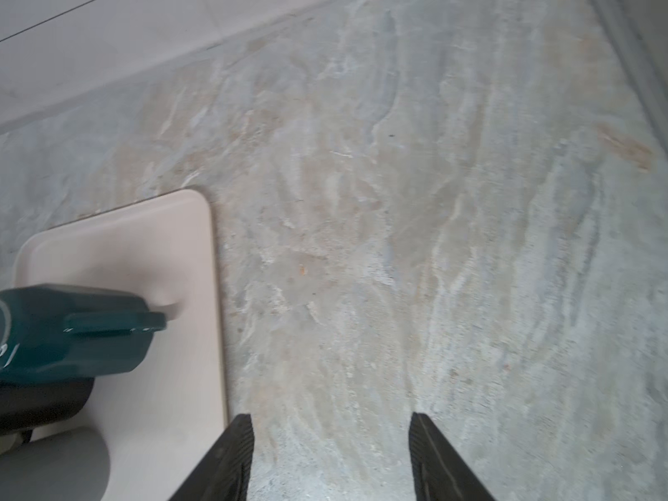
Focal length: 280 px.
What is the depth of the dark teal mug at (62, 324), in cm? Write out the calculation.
Actual size ≈ 7.7 cm
Opposite edges: (58, 285), (68, 378)
Apparent size = √((68 - 58)² + (378 - 285)²) = 94 px
Distance = focal length · actual size / apparent size = 280 · 7.7 / 94 = 22.9 cm
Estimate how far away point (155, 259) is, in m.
0.337
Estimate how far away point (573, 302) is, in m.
0.244
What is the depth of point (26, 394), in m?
0.254
